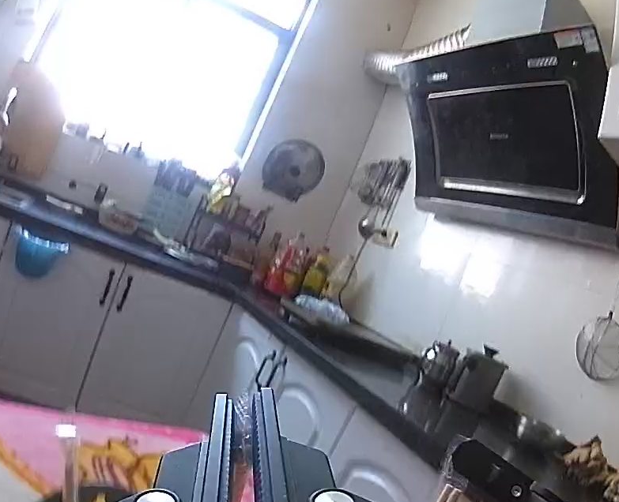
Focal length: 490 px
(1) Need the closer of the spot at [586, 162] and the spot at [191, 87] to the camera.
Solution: spot at [586, 162]
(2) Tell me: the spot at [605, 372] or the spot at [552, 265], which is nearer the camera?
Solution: spot at [605, 372]
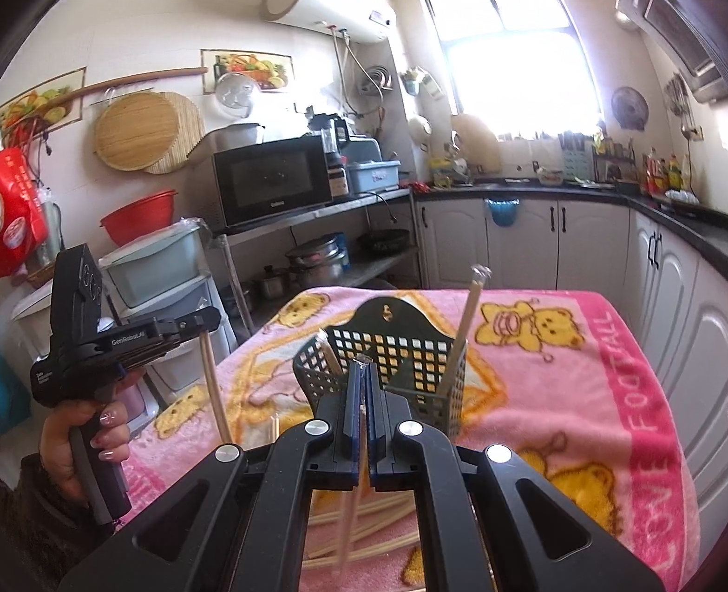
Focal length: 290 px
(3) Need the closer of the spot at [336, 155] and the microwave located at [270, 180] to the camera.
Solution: microwave located at [270, 180]
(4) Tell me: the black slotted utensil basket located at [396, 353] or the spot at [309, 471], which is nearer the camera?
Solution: spot at [309, 471]
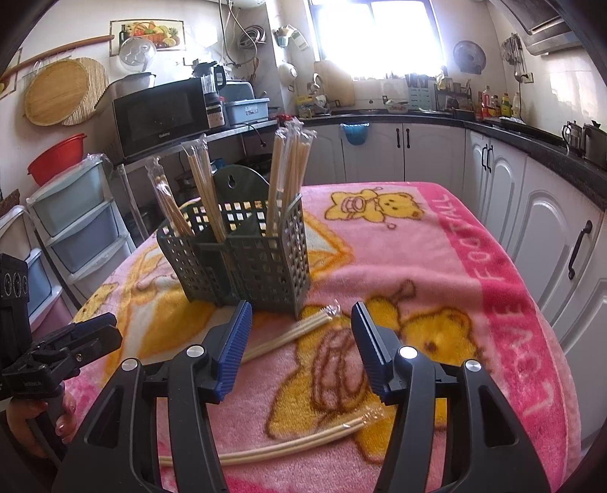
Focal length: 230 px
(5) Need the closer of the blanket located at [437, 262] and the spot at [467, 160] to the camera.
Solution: blanket located at [437, 262]
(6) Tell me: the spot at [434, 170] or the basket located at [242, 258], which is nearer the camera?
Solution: basket located at [242, 258]
